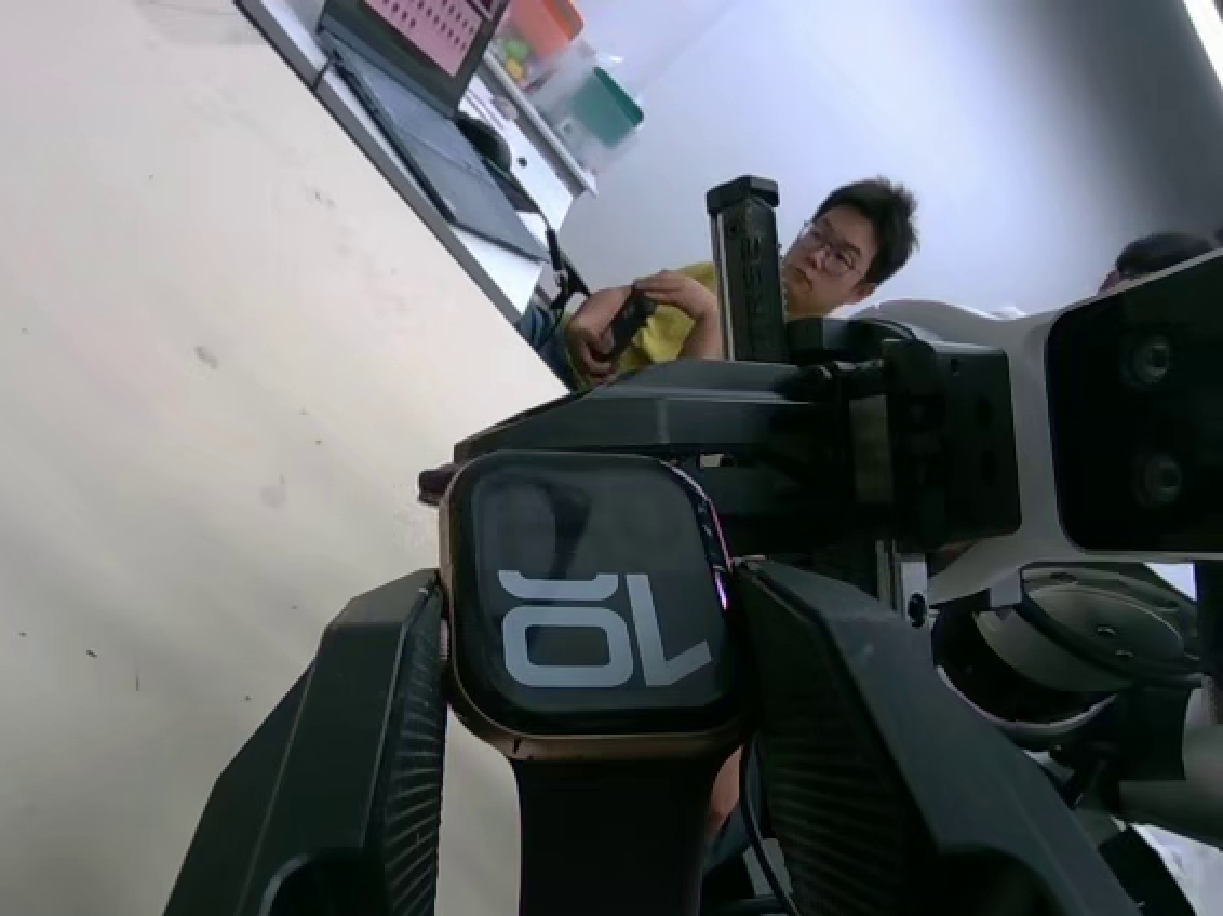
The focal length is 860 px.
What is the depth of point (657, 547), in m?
0.101
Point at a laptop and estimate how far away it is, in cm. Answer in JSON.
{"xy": [409, 55], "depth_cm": 88.7}
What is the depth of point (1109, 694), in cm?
28.7
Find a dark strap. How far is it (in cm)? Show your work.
Location: (610, 830)
Endpoints: (522, 896), (697, 898)
Span in pixels = sqrt((697 - 522)^2 + (898 - 896)^2) = 175 px
Actual span: about 1.9 cm
Distance = focal length * actual span / span in pixels = 860 * 1.9 / 175 = 9.3 cm
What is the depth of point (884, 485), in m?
0.150
